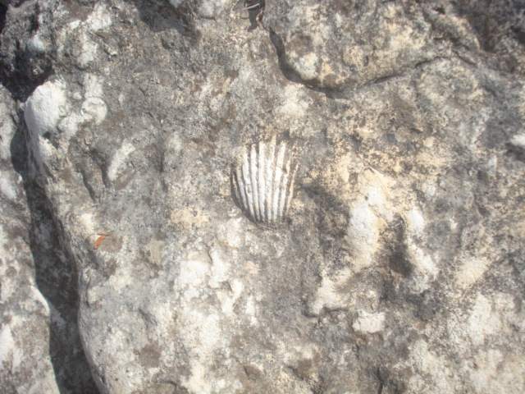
(1) is the shell fan shape at <265, 181> thinner than 10 mm across
Answer in JSON.
Solution: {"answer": false}
(2) Measure longest side of the shell fan shape at <265, 181>. Measure in mm. Answer in JSON.
Solution: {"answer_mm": 32}
(3) Find the depth of the shell fan shape at <265, 181>. Measure in mm. Answer in JSON.
Solution: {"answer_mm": 245}
